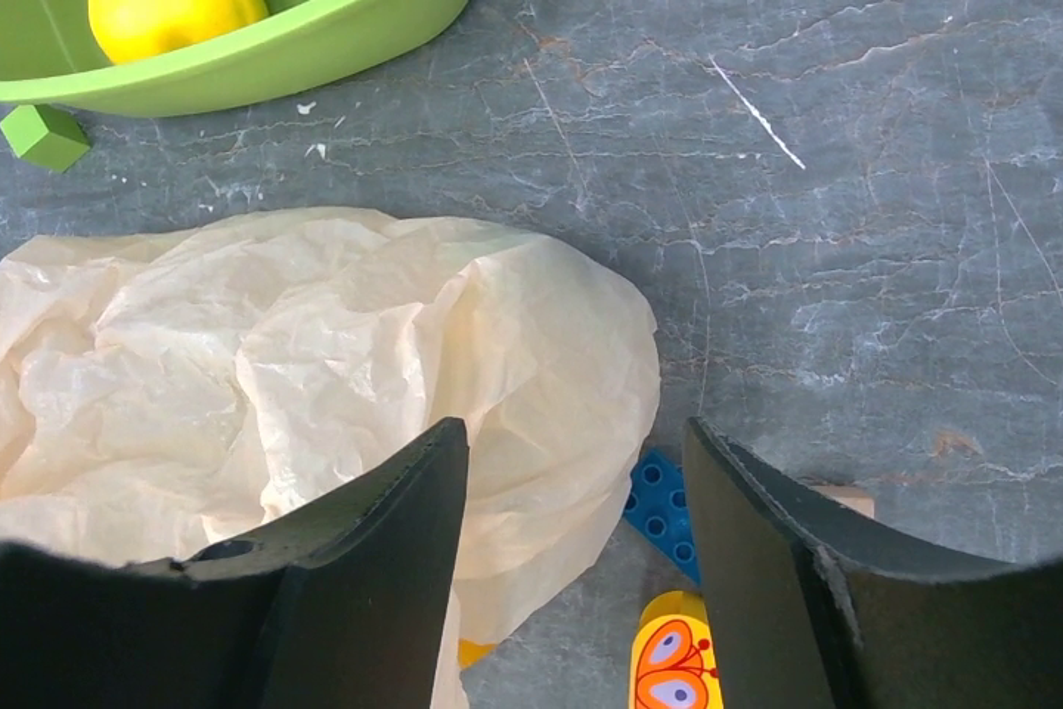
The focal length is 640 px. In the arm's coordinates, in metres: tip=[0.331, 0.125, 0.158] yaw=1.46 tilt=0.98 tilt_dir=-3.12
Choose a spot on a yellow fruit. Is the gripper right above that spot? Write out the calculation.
Yellow fruit: pixel (142, 28)
Going straight down, the gripper lands at: (618, 423)
Offset right in the picture ≈ -0.215 m
Offset up in the picture ≈ 0.175 m
Picture right, in the arm's axes = (cos(yaw), sin(yaw)) = (cos(1.46), sin(1.46)) = (0.111, 0.994)
Picture up, in the arm's axes = (-sin(yaw), cos(yaw)) = (-0.994, 0.111)
Move = offset right × picture right + offset up × picture up = -0.215 × (0.111, 0.994) + 0.175 × (-0.994, 0.111) = (-0.198, -0.194) m
New position = tip + move = (0.331, 0.125) + (-0.198, -0.194) = (0.133, -0.069) m
Length of the move = √((-0.198)² + (-0.194)²) = 0.277 m
Lined up (within 0.02 m)? 0.277 ≥ 0.02, so no
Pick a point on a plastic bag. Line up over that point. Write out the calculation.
Plastic bag: pixel (203, 368)
Going straight down, the gripper lands at: (618, 423)
Offset right in the picture ≈ -0.134 m
Offset up in the picture ≈ 0.019 m
Picture right, in the arm's axes = (cos(yaw), sin(yaw)) = (cos(1.46), sin(1.46)) = (0.111, 0.994)
Picture up, in the arm's axes = (-sin(yaw), cos(yaw)) = (-0.994, 0.111)
Move = offset right × picture right + offset up × picture up = -0.134 × (0.111, 0.994) + 0.019 × (-0.994, 0.111) = (-0.034, -0.131) m
New position = tip + move = (0.331, 0.125) + (-0.034, -0.131) = (0.297, -0.006) m
Length of the move = √((-0.034)² + (-0.131)²) = 0.135 m
Lined up already (within 0.02 m)? 0.135 ≥ 0.02, so no
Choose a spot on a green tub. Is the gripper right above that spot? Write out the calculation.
Green tub: pixel (33, 59)
Going straight down, the gripper lands at: (618, 423)
Offset right in the picture ≈ -0.302 m
Offset up in the picture ≈ 0.183 m
Picture right, in the arm's axes = (cos(yaw), sin(yaw)) = (cos(1.46), sin(1.46)) = (0.111, 0.994)
Picture up, in the arm's axes = (-sin(yaw), cos(yaw)) = (-0.994, 0.111)
Move = offset right × picture right + offset up × picture up = -0.302 × (0.111, 0.994) + 0.183 × (-0.994, 0.111) = (-0.215, -0.280) m
New position = tip + move = (0.331, 0.125) + (-0.215, -0.280) = (0.116, -0.155) m
Length of the move = √((-0.215)² + (-0.280)²) = 0.353 m
Lined up (within 0.02 m)? 0.353 ≥ 0.02, so no
